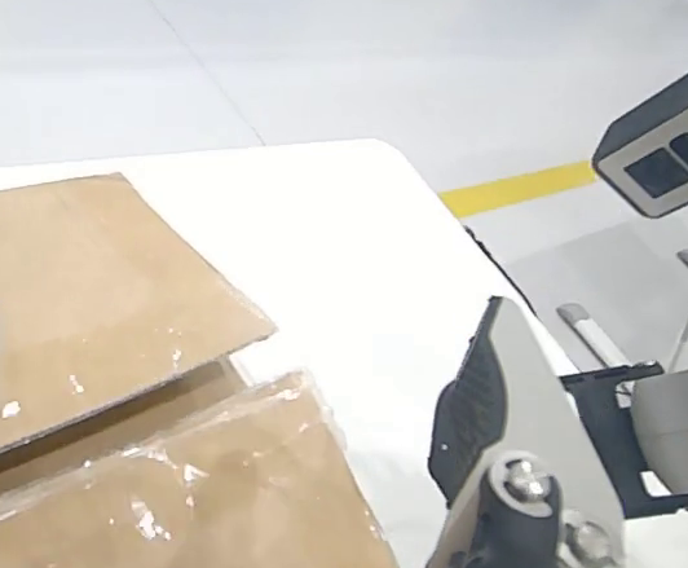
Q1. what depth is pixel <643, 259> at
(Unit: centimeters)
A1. about 214.1 centimeters

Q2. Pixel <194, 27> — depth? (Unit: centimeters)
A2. about 187.8 centimeters

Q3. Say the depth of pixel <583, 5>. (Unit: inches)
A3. about 145.6 inches

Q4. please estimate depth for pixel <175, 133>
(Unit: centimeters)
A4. about 152.2 centimeters

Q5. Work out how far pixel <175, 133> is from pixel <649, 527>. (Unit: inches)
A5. about 51.5 inches

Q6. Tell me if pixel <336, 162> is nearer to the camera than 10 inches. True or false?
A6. false

